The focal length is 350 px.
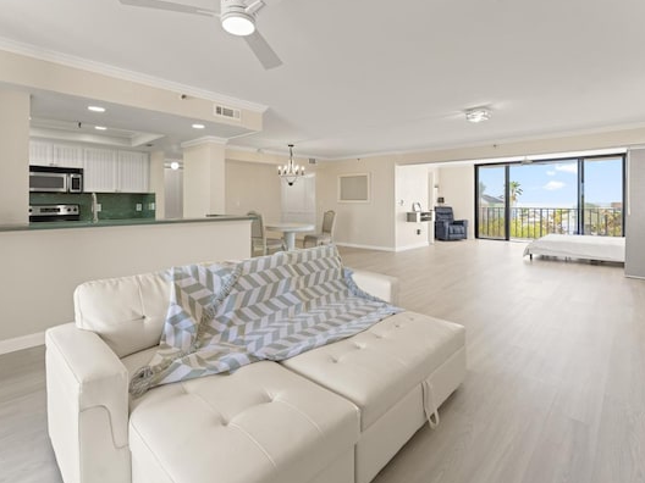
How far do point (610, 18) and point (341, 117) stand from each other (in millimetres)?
3330

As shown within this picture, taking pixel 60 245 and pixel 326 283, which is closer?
pixel 326 283

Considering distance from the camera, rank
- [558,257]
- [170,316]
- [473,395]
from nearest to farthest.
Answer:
[170,316] < [473,395] < [558,257]

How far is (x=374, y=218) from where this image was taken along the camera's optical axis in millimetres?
9000

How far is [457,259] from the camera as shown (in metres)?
7.41

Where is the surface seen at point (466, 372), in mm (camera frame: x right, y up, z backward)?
(988, -904, -2403)

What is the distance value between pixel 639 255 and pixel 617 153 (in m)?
4.25

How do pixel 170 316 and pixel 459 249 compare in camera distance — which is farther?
pixel 459 249

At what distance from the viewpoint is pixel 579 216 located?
934 cm

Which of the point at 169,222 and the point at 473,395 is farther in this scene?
the point at 169,222

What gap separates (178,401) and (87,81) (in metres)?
3.31

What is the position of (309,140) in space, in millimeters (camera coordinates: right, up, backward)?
(-258, 2046, -7157)

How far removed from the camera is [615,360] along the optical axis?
2668 millimetres

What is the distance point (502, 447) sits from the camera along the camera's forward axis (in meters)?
1.73

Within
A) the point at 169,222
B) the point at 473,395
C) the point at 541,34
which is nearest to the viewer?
the point at 473,395

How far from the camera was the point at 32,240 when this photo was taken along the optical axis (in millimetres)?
3045

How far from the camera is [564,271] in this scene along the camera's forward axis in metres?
6.14

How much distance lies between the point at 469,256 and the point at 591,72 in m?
4.75

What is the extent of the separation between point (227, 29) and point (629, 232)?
21.2 feet

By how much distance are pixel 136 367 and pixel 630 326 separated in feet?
14.1

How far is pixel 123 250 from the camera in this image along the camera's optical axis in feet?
11.7

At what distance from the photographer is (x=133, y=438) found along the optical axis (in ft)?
4.09

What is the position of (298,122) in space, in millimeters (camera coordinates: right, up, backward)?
(-375, 1883, -5575)
